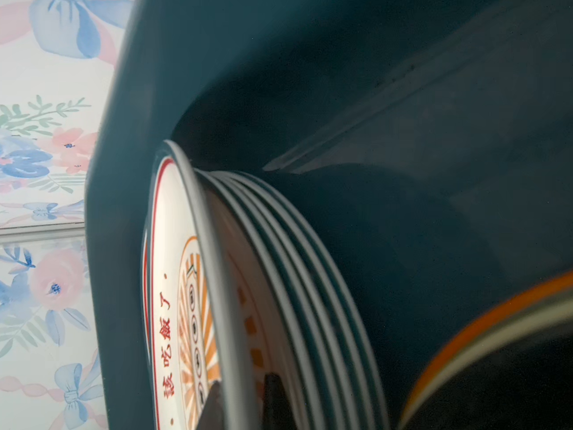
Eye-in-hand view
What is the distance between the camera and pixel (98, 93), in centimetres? Roughly 30.1 centimetres
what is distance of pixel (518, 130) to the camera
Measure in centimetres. Roughly 7.6 centimetres
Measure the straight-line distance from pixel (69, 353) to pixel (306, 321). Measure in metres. Roughly 0.856 metres
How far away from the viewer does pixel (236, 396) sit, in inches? Roughly 2.4 inches
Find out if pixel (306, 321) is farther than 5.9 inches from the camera No
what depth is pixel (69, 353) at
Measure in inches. Roughly 26.2 inches
